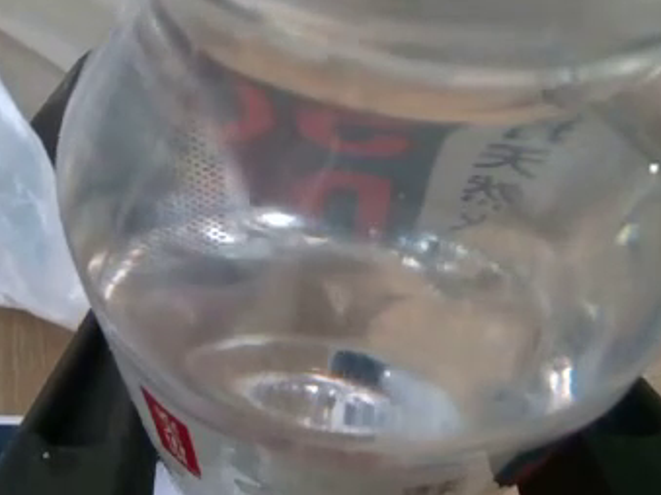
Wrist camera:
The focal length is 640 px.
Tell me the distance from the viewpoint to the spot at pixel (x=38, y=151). 197 mm
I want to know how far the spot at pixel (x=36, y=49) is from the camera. 320 mm
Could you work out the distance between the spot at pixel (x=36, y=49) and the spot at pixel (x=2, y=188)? 165 mm
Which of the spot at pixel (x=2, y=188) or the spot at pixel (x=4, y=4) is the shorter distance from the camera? the spot at pixel (x=2, y=188)
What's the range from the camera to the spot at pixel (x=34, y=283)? 200 mm
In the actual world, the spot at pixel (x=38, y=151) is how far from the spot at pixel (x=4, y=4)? 157 mm
